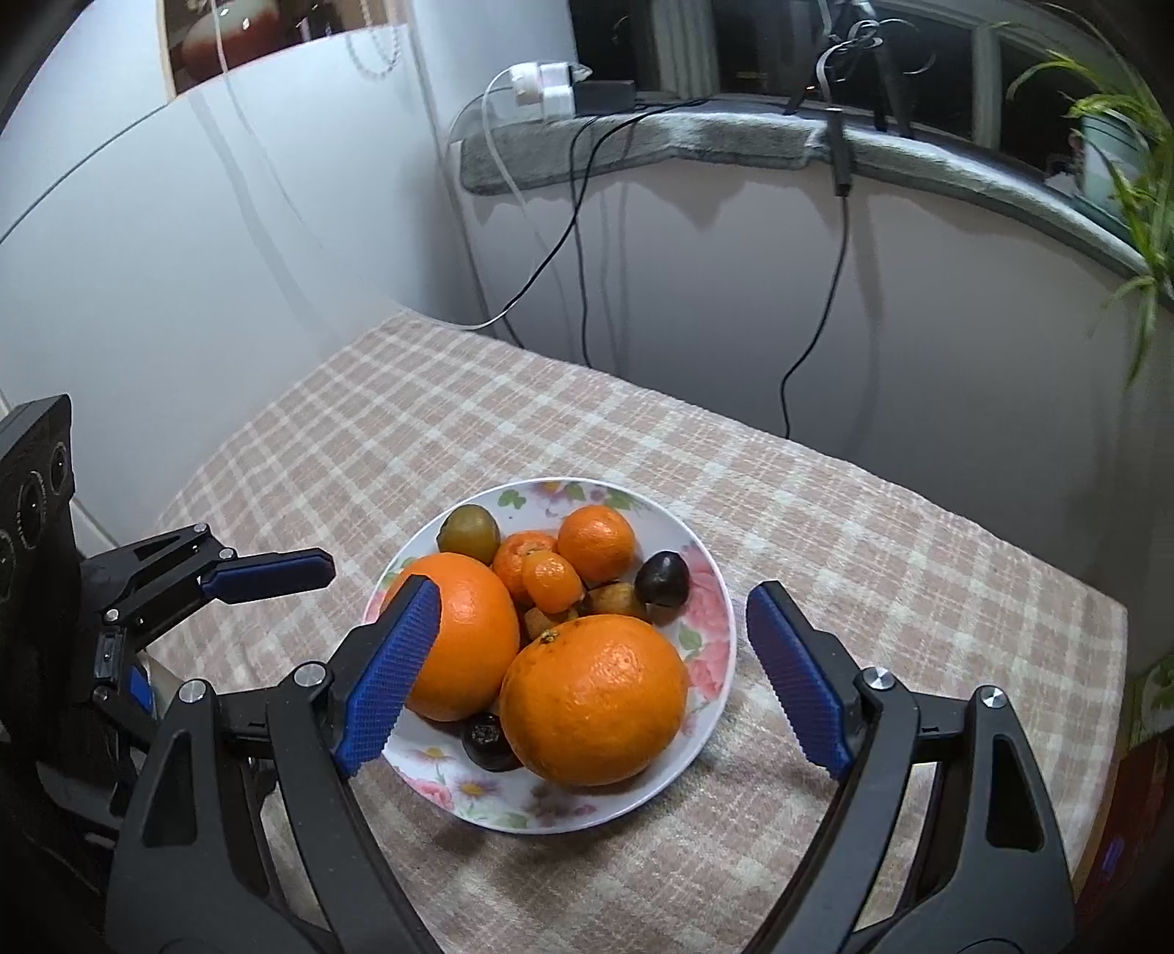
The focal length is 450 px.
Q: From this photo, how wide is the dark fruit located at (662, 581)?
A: 24 mm.
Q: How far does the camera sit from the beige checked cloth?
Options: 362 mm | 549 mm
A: 362 mm
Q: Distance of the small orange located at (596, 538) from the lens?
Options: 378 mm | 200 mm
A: 200 mm
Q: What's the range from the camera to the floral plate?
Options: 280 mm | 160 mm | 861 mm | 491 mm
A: 160 mm
